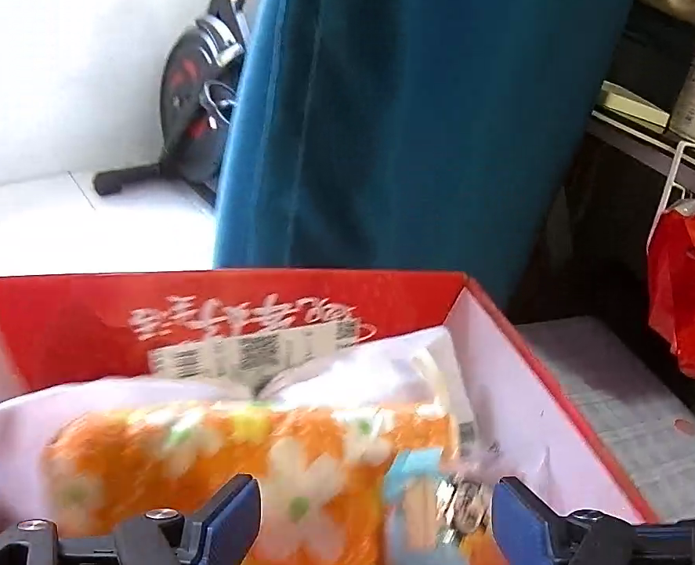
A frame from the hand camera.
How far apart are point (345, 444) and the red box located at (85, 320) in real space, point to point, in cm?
17.0

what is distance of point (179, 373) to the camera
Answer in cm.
34.6

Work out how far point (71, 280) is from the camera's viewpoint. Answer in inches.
11.6

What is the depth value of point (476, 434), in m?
0.333

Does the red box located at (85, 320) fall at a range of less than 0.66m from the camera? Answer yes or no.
yes

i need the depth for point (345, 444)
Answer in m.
0.237

